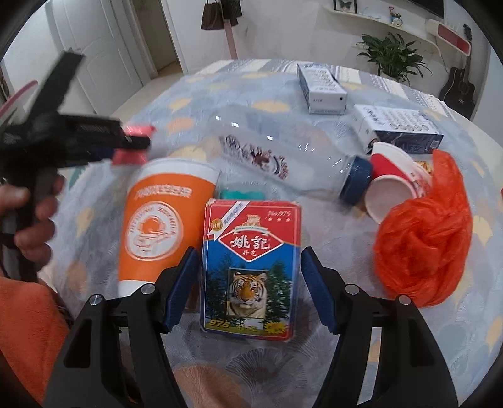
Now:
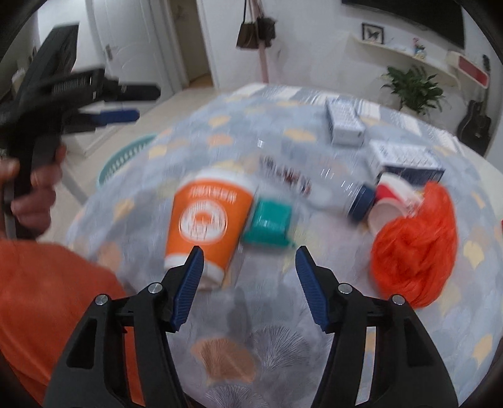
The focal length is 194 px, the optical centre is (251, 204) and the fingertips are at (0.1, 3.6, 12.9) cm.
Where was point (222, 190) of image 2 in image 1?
[173, 186]
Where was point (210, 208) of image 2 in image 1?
[159, 212]
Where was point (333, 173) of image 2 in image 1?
[313, 146]
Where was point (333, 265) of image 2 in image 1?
[330, 263]
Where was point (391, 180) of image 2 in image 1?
[387, 151]
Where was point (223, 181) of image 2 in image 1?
[174, 174]
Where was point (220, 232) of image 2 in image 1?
[173, 240]
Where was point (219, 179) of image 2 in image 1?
[168, 173]
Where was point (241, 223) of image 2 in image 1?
[200, 225]
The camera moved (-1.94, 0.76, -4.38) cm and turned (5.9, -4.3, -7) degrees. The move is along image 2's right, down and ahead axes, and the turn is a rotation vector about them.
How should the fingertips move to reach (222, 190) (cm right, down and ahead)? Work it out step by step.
Same point in image 1: (173, 186)
Lens distortion: too large to triangulate
Estimated depth ≈ 18.9 cm
Right of the camera = (x − centre x) × depth / focal length = (222 − 251) × 18.9 / 194 = -2.8 cm
Down from the camera = (y − centre y) × depth / focal length = (190 − 204) × 18.9 / 194 = -1.4 cm
Offset = (right, down, depth) − fingertips = (-2.8, -1.4, 18.9) − (0.1, 3.6, 12.9) = (-2.9, -5.0, 6.0) cm
Would the fingertips close on that exact spot? no
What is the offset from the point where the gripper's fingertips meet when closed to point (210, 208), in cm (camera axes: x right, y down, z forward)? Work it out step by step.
Same point in image 1: (159, 212)
Lens distortion: too large to triangulate
Estimated depth ≈ 17.4 cm
Right of the camera = (x − centre x) × depth / focal length = (210 − 251) × 17.4 / 194 = -3.7 cm
Down from the camera = (y − centre y) × depth / focal length = (208 − 204) × 17.4 / 194 = 0.4 cm
Offset = (right, down, depth) − fingertips = (-3.7, 0.4, 17.4) − (0.1, 3.6, 12.9) = (-3.8, -3.2, 4.5) cm
Would the fingertips close on that exact spot? no
